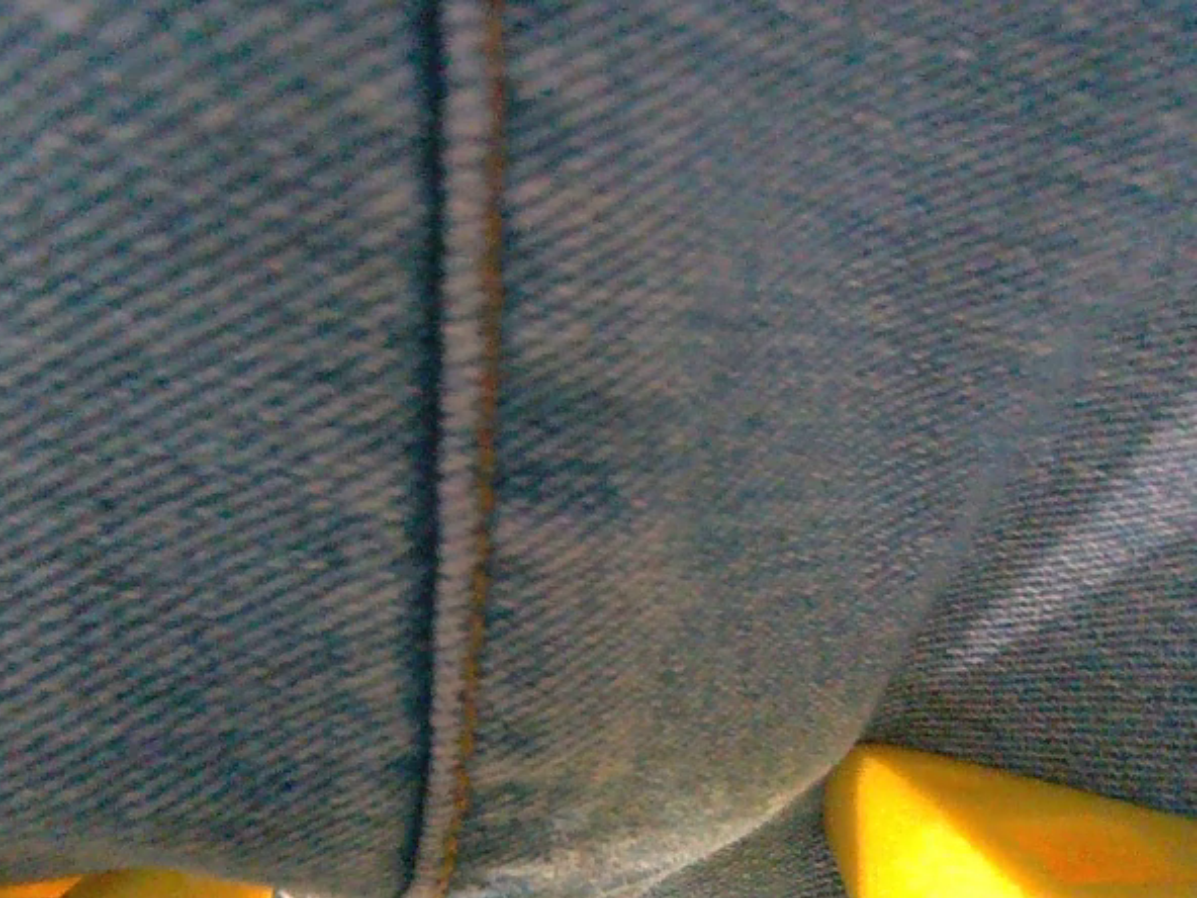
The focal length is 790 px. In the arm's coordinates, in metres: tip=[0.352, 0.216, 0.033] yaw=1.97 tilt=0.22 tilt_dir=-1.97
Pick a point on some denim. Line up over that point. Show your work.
Denim: pixel (830, 278)
Spot straight below the gripper: (561, 785)
Error right in the picture ≈ 0.024 m
Error up in the picture ≈ 0.058 m
Picture right, in the arm's axes = (cos(yaw), sin(yaw)) = (cos(1.97), sin(1.97)) = (-0.389, 0.921)
Picture up, in the arm's axes = (-sin(yaw), cos(yaw)) = (-0.921, -0.389)
Move = error right * picture right + error up * picture up = 0.024 * (-0.389, 0.921) + 0.058 * (-0.921, -0.389) = (-0.063, 0.000) m
Target = tip + move = (0.352, 0.216) + (-0.063, 0.000) = (0.289, 0.216) m
Length of the move = sqrt((-0.063)^2 + 0.000^2) = 0.063 m
Lined up to begin with (within 0.02 m)? 0.063 >= 0.02, so no
